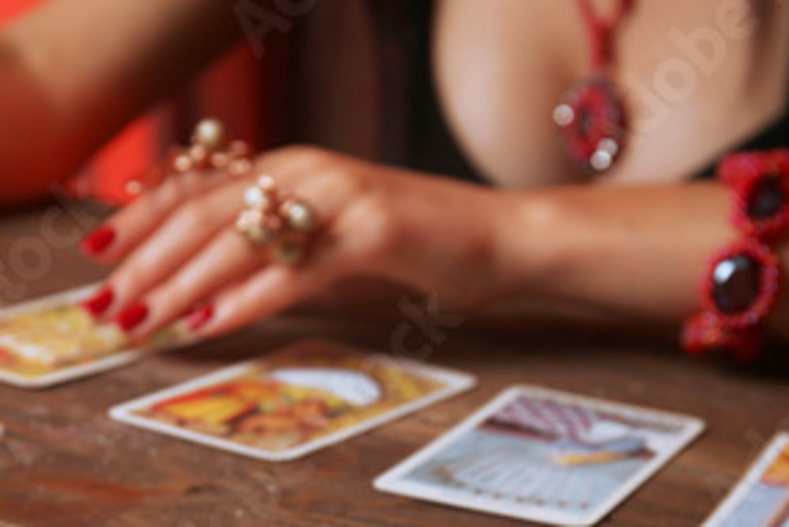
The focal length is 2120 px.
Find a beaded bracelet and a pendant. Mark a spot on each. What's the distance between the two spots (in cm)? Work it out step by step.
Beaded bracelet: pixel (748, 257), depth ≈ 72.0 cm
Pendant: pixel (591, 122), depth ≈ 85.2 cm
Gap in the image plane ≈ 7.7 cm
Depth gap = 85.2 - 72.0 = 13.2 cm
Distance = sqrt(gap in the image plane^2 + depth gap^2) = sqrt(7.7^2 + 13.2^2) = 15.3 cm
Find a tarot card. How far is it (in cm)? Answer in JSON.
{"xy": [293, 401], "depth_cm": 67.7}
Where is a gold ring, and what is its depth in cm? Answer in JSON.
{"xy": [277, 222], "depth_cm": 72.8}
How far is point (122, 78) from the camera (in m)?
0.905
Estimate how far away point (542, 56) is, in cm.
85.8
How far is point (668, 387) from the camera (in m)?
0.704
